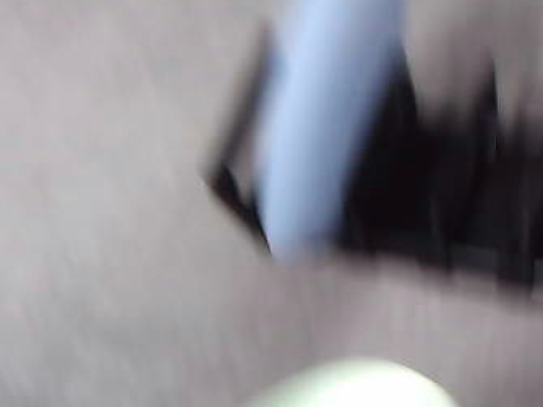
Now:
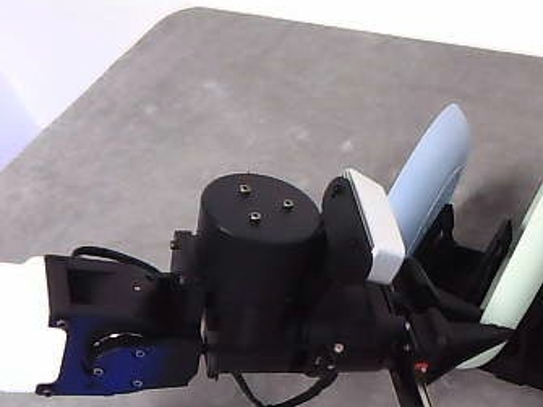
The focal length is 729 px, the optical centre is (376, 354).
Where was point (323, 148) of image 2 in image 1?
[243, 11]
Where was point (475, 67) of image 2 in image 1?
out of view
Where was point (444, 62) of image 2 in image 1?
out of view
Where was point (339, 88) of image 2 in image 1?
out of view
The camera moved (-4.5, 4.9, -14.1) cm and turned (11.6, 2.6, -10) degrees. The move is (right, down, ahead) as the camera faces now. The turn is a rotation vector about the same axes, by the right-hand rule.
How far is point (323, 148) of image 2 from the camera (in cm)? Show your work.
Same point in image 1: (243, 11)
Lens distortion: small
Corrected for the turn = (243, 11) rotated by (-11.6, -2.6, 10) degrees = (265, 156)
Parallax in x = 265 - 323 = -58 px
Pixels from centre = 265 - 376 = -111 px
Depth = (focal length * move right - pixels from centre * move ahead) / parallax = (729 * (-4.5) - (-111) * (-14.1)) / (-58) = (-3280.5 - 1565.1) / (-58) = -4845.6 / (-58) = 83.5 cm
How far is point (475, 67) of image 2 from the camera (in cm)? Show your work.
Same point in image 1: out of view, so can't triangulate
Depth ≈ 86.5 cm
